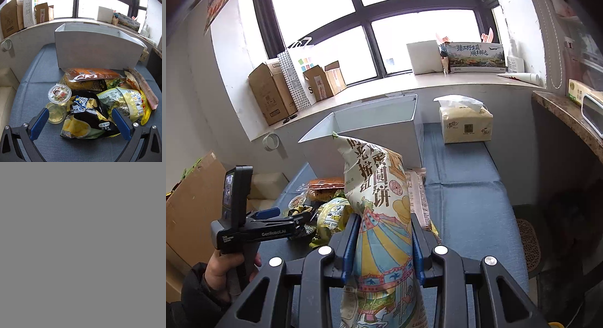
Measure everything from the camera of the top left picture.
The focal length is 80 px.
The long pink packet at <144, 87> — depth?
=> 17.1 cm
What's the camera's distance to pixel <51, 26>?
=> 31.6 cm
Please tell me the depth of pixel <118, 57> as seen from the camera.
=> 21.6 cm
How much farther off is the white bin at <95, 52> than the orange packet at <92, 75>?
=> 4.9 cm
